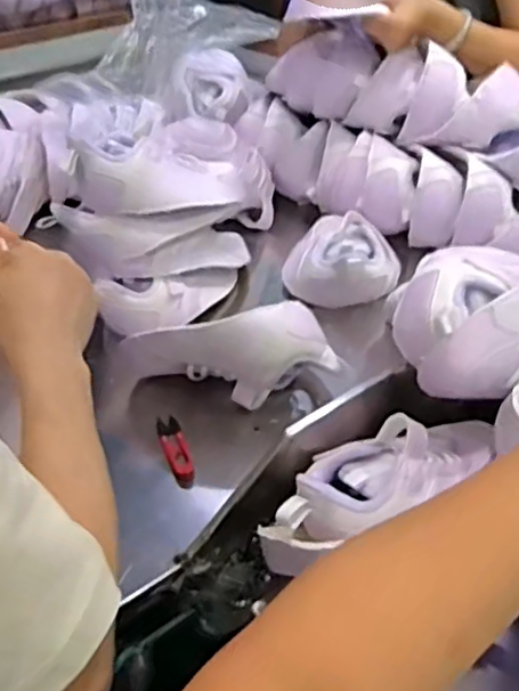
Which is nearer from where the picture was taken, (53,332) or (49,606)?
(49,606)

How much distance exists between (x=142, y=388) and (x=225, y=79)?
60.7cm

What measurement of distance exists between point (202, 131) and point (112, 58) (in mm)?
592

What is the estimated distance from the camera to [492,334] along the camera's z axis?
22.51 inches

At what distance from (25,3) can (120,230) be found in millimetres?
983

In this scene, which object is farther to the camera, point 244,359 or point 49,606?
point 244,359

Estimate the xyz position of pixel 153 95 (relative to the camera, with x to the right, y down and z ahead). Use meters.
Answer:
(-0.199, -0.472, 1.370)

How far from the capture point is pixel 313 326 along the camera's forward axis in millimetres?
753

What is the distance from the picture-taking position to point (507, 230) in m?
0.919

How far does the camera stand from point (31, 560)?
0.331m

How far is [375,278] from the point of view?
895 millimetres

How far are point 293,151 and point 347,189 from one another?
5.28 inches

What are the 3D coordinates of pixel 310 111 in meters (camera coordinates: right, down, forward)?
(0.082, -0.367, 1.130)

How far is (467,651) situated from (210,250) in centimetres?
69.0

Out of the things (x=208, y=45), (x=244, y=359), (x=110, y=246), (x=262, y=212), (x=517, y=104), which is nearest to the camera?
(x=244, y=359)

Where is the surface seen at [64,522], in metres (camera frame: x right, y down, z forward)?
(-0.098, 0.089, 0.359)

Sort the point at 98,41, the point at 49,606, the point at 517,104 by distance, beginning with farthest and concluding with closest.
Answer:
the point at 98,41 > the point at 517,104 > the point at 49,606

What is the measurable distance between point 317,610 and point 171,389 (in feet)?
1.746

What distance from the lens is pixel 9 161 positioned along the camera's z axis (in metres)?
1.156

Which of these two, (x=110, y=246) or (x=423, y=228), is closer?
(x=110, y=246)

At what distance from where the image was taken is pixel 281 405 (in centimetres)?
80.4

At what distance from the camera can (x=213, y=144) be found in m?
1.050

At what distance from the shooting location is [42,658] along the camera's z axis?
33.4 centimetres
